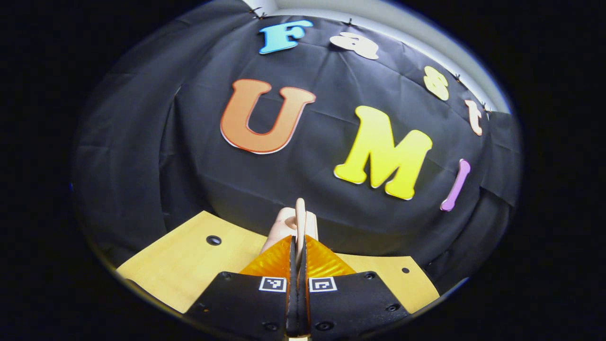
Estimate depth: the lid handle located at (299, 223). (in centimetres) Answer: 13.4 cm
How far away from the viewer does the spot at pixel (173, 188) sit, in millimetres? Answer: 445 mm
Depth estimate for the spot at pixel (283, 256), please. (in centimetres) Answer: 9.7 cm
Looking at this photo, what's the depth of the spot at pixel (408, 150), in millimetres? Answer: 412 mm
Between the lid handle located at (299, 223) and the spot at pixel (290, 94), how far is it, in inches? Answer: 17.7 in
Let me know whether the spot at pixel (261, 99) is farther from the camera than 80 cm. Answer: no
